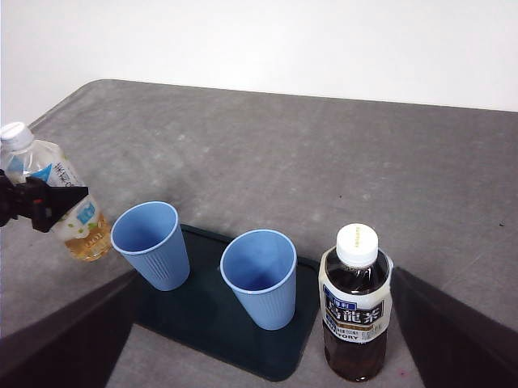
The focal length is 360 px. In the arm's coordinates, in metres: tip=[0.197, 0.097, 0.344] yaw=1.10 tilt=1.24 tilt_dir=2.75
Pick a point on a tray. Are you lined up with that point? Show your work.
Tray: at (202, 323)
Where the gripper would land, going straight down: below the picture
Error right in the picture ≈ -0.141 m
Error up in the picture ≈ 0.168 m
Picture right, in the arm's axes = (cos(yaw), sin(yaw)) = (cos(1.10), sin(1.10)) = (0.454, 0.891)
Picture up, in the arm's axes = (-sin(yaw), cos(yaw)) = (-0.891, 0.454)
Move = error right × picture right + error up × picture up = -0.141 × (0.454, 0.891) + 0.168 × (-0.891, 0.454) = (-0.214, -0.049) m
Target = tip + move = (0.197, 0.097) + (-0.214, -0.049) = (-0.017, 0.048) m
Distance to move = √((-0.214)² + (-0.049)²) = 0.220 m
Lined up (within 0.02 m)? 0.220 ≥ 0.02, so no
